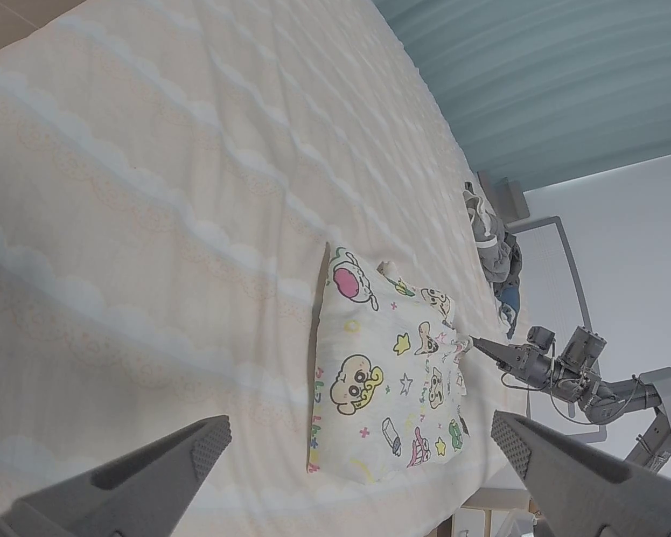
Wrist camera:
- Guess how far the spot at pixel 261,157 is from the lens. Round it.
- 23 centimetres
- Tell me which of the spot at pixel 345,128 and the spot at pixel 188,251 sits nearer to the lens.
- the spot at pixel 188,251
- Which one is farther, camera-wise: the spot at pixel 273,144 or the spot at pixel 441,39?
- the spot at pixel 441,39
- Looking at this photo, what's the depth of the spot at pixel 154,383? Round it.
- 13 centimetres
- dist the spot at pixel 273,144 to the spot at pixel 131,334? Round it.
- 20 centimetres
